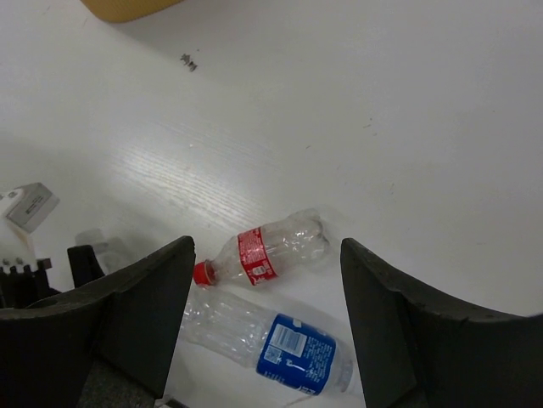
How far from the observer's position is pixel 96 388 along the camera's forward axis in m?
0.072

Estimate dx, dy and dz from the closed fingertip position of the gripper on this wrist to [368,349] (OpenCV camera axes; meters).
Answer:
(0.034, 0.027, -0.047)

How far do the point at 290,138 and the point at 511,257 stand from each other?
11.91 inches

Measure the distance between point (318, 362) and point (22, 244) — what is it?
0.281 meters

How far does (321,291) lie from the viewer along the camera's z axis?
15.59 inches

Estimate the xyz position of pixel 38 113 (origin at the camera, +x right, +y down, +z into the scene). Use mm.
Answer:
(-335, -122, 458)

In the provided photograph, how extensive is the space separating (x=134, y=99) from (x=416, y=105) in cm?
37.8

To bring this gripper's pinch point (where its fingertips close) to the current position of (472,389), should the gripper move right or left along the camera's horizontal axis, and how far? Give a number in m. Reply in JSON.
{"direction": "right", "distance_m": 0.037}

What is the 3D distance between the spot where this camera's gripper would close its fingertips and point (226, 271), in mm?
231

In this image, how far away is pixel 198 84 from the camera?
0.453 meters

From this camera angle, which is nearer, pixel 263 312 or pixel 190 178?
pixel 263 312

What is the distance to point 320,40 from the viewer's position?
1.496 feet

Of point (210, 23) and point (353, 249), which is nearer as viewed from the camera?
point (353, 249)

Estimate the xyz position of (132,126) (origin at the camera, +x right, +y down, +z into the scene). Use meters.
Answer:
(-0.198, -0.102, 0.447)

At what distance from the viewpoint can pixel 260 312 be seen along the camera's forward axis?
394 mm

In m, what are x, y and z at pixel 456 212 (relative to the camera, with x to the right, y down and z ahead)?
(0.216, 0.014, 0.404)

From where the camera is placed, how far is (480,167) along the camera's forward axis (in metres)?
0.413

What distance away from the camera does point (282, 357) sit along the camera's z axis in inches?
12.81

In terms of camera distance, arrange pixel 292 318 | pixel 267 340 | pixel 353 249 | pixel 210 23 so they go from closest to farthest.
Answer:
pixel 353 249, pixel 267 340, pixel 292 318, pixel 210 23

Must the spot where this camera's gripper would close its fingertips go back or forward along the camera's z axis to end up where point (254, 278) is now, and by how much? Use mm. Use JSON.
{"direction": "forward", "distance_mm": 212}

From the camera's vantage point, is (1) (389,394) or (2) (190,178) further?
(2) (190,178)

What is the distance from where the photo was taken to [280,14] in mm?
467

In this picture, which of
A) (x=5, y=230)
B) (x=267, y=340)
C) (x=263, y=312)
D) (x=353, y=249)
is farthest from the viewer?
(x=263, y=312)

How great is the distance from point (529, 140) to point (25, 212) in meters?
0.551

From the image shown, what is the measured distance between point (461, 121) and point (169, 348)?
44.0 centimetres

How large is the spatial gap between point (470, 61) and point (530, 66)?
0.253ft

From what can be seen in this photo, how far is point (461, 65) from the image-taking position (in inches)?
17.28
